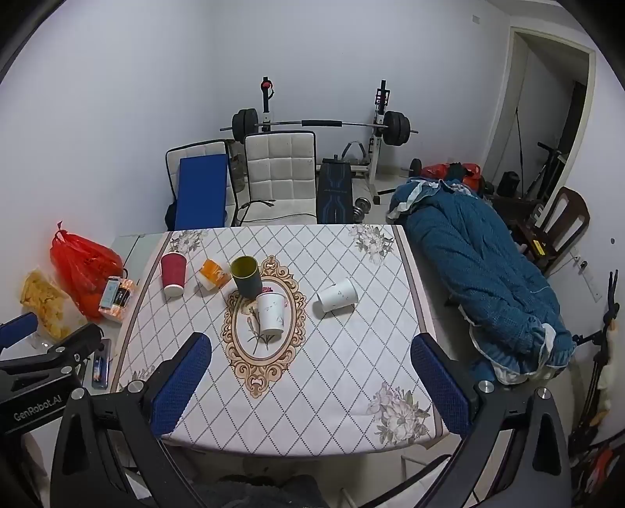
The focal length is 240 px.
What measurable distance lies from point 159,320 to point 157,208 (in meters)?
0.852

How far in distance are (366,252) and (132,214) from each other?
1.064 m

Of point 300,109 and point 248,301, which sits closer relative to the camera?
point 248,301

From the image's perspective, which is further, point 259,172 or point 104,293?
point 259,172

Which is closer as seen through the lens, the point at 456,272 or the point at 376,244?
the point at 376,244

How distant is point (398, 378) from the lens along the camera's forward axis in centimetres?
48.0

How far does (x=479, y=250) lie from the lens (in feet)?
3.959

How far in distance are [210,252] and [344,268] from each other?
0.421 meters

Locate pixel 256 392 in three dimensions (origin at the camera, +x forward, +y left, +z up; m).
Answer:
(0.467, 0.116, -0.280)

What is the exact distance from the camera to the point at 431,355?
0.276 ft

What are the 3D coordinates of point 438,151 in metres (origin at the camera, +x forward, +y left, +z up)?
(2.156, -1.404, 1.223)

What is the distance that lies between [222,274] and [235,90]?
1932 millimetres

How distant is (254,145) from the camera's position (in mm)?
1183

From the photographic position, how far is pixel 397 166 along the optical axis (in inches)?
92.95

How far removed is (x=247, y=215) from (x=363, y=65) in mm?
1659

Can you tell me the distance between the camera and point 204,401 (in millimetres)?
443

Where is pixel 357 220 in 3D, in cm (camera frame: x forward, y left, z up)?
(183.1, -36.9, 34.0)

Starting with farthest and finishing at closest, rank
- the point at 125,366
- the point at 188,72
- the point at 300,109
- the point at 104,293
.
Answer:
the point at 300,109
the point at 188,72
the point at 104,293
the point at 125,366

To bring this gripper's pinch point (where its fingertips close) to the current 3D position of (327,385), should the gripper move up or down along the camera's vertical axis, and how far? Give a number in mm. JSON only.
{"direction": "down", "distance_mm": 226}

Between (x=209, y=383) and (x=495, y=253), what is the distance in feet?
5.087

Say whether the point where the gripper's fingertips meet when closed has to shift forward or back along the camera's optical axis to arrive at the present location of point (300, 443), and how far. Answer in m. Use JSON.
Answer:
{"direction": "forward", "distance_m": 0.264}

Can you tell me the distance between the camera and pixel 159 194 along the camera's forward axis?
44.60 inches

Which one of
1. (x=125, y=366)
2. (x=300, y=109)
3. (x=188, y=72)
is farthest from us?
(x=300, y=109)

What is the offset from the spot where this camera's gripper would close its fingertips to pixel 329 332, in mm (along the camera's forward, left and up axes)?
(432, -47, -127)

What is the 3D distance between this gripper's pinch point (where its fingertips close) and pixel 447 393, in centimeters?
7.9

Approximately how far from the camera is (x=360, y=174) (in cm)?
233.3

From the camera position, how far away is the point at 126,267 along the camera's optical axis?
70.1 centimetres
